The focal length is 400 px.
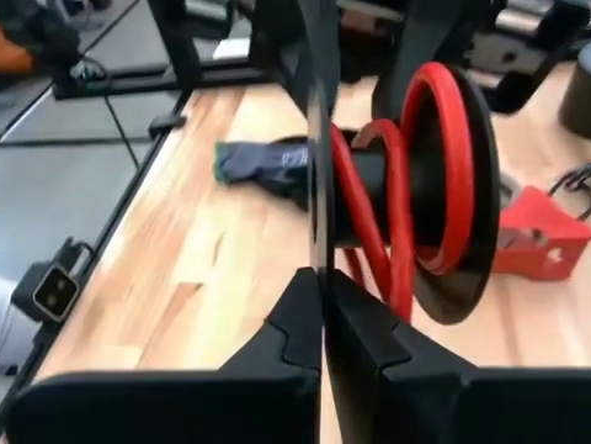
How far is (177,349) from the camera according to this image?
35.4 centimetres

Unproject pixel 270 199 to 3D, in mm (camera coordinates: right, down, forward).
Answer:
(-30, -27, 468)

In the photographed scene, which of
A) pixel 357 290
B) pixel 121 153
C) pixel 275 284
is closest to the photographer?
pixel 357 290

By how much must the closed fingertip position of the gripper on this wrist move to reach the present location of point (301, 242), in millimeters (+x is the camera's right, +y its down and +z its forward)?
(-1, 4, 307)

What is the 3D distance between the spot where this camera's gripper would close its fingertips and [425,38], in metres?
0.100

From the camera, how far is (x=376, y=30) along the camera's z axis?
17.7 cm

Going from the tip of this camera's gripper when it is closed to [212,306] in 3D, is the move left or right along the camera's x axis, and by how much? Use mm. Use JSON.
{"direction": "left", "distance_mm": 86}

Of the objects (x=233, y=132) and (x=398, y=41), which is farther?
(x=233, y=132)

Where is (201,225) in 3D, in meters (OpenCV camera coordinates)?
(-0.109, 0.004, 0.455)

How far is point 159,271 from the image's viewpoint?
0.418m

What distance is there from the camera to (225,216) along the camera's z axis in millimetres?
459

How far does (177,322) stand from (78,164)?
185.9 cm

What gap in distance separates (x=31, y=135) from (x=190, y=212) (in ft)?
7.425

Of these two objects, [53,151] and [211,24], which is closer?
[211,24]

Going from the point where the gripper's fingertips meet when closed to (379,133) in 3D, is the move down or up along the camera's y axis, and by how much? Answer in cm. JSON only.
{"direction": "up", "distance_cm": 4.5}

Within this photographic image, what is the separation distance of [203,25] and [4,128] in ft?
8.945

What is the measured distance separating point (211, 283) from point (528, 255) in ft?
0.938

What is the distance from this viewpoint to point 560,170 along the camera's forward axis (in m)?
0.432

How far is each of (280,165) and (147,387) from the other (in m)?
0.442

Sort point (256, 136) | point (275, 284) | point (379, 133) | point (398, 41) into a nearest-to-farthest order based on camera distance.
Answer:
point (379, 133), point (398, 41), point (275, 284), point (256, 136)

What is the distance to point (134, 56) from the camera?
2651mm

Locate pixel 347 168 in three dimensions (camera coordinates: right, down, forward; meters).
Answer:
(0.013, -0.014, 0.103)

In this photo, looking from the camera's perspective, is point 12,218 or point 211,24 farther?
point 12,218

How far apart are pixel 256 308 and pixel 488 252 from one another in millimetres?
304

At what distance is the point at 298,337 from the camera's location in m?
0.067

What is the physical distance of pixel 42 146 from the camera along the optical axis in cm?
209.4

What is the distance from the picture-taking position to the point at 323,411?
0.303 metres
